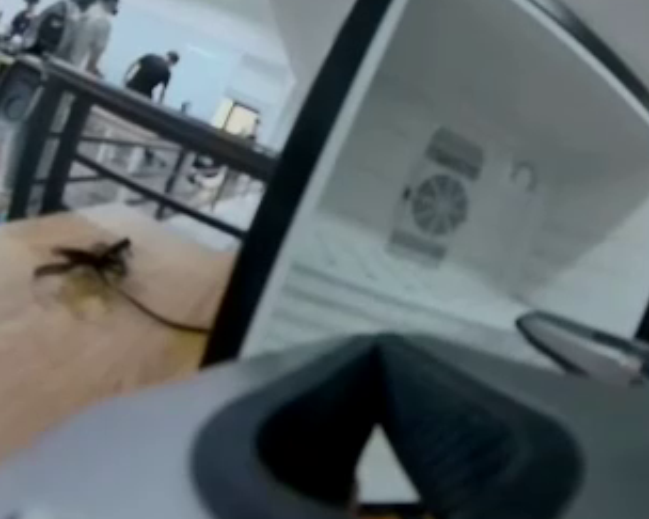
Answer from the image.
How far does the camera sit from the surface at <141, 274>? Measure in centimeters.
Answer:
About 52.2 cm
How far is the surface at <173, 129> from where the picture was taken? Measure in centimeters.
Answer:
About 77.7 cm
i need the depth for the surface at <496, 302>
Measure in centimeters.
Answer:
About 43.5 cm
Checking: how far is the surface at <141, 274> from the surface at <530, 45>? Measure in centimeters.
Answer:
About 60.4 cm
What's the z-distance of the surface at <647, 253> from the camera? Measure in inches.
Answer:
About 9.7 in
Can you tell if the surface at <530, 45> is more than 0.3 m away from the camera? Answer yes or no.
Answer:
No
